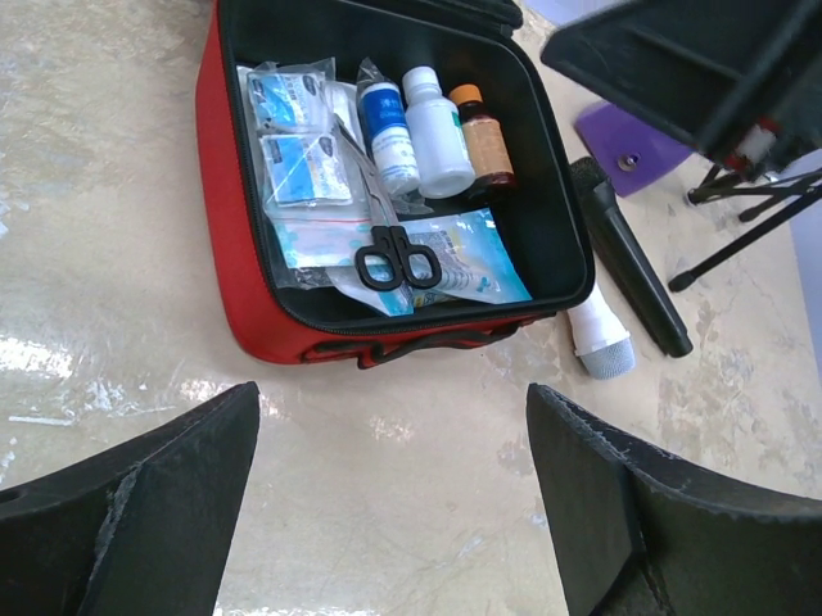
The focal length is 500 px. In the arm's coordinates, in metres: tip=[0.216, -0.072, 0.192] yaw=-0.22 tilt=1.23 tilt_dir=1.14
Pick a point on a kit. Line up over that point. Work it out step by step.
Kit: pixel (298, 324)
Spot straight below the gripper: (247, 438)
Offset right in the picture ≈ 0.000 m
Offset up in the picture ≈ 0.049 m
Picture right, in the arm's axes = (cos(yaw), sin(yaw)) = (cos(-0.22), sin(-0.22)) = (0.976, -0.218)
Picture up, in the arm's axes = (-sin(yaw), cos(yaw)) = (0.218, 0.976)
Move = offset right × picture right + offset up × picture up = 0.000 × (0.976, -0.218) + 0.049 × (0.218, 0.976) = (0.011, 0.048) m
New position = tip + move = (0.216, -0.072) + (0.011, 0.048) = (0.227, -0.024) m
Length of the move = √(0.011² + 0.048²) = 0.049 m
Lined up to begin with (within 0.02 m)? 0.049 ≥ 0.02, so no
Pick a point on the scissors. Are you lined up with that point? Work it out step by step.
Scissors: pixel (392, 249)
Spot straight below the gripper: (247, 438)
Offset right in the picture ≈ 0.070 m
Offset up in the picture ≈ 0.122 m
Picture right, in the arm's axes = (cos(yaw), sin(yaw)) = (cos(-0.22), sin(-0.22)) = (0.976, -0.218)
Picture up, in the arm's axes = (-sin(yaw), cos(yaw)) = (0.218, 0.976)
Move = offset right × picture right + offset up × picture up = 0.070 × (0.976, -0.218) + 0.122 × (0.218, 0.976) = (0.095, 0.104) m
New position = tip + move = (0.216, -0.072) + (0.095, 0.104) = (0.311, 0.032) m
Length of the move = √(0.095² + 0.104²) = 0.141 m
Lined up (within 0.02 m)? 0.141 ≥ 0.02, so no
